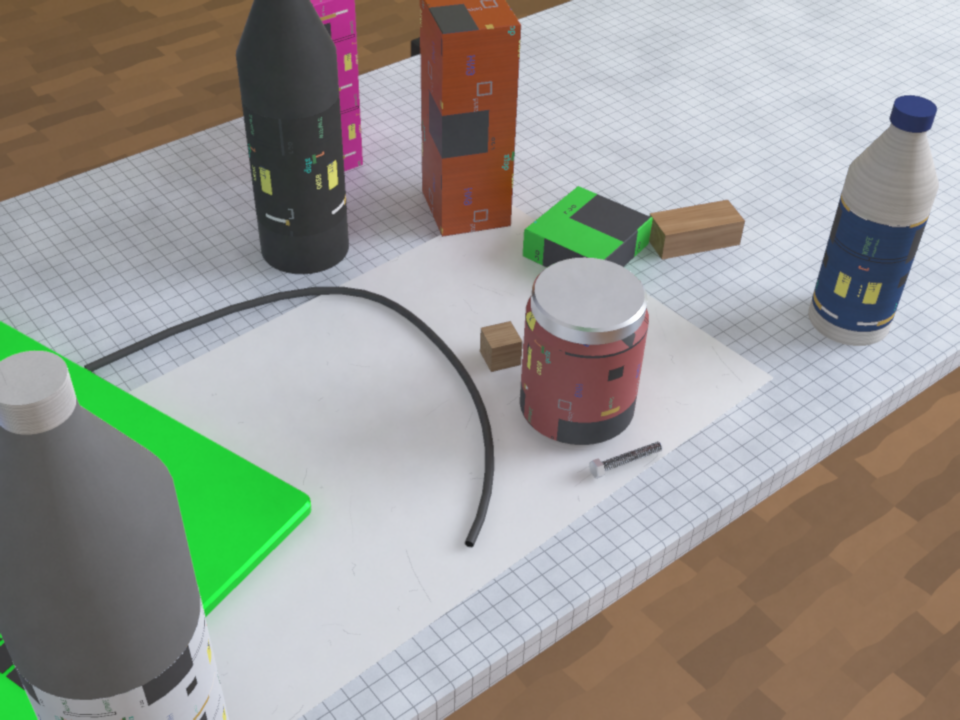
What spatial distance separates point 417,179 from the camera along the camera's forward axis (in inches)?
43.28

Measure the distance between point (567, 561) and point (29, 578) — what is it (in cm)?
39.3

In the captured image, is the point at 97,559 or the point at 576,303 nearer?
the point at 97,559

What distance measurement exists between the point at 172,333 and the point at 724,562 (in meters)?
1.139

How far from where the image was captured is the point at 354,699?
27.52 inches

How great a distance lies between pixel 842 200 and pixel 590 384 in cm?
25.3

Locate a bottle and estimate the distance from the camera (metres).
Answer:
(877, 229), 0.866 metres

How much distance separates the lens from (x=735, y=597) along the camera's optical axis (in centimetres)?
177.3

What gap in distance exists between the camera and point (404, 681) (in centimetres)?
70.9

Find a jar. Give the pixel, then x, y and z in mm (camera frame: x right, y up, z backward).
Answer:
[583, 350], at (69, 6, -787)

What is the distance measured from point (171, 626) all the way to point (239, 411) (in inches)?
14.16

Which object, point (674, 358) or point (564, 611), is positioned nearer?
point (564, 611)

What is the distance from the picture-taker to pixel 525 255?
1012 mm

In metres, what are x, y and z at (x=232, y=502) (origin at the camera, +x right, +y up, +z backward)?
(-0.167, -0.096, -0.791)

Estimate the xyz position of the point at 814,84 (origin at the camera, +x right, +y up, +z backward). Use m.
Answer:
(0.355, 0.292, -1.247)

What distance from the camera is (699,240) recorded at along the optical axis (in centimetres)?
101.7

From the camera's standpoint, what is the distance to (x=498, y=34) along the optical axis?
915 millimetres

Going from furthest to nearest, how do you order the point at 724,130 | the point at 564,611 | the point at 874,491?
1. the point at 874,491
2. the point at 724,130
3. the point at 564,611

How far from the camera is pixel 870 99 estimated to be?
4.024 ft
